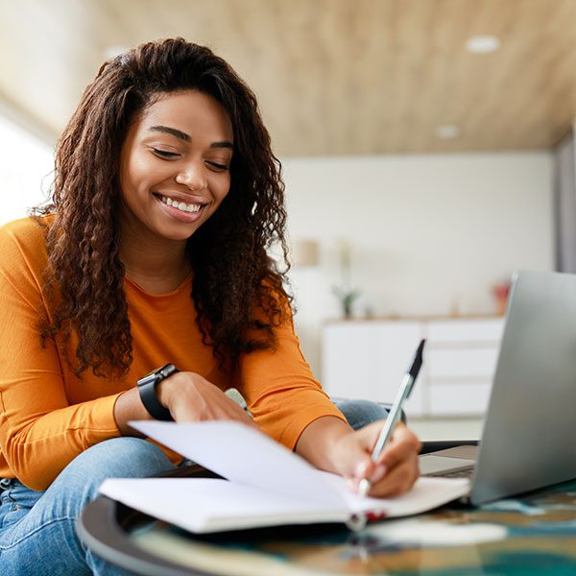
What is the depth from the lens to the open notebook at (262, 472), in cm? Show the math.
Edge pixels: (101, 483), (468, 481)
True size across the line of sight: about 32.9 cm
Apparent size = sqrt((468 - 101)^2 + (483 - 481)^2) = 367 px
Focal length: about 760 px
Depth = focal length * true size / apparent size = 760 * 32.9 / 367 = 68.1 cm
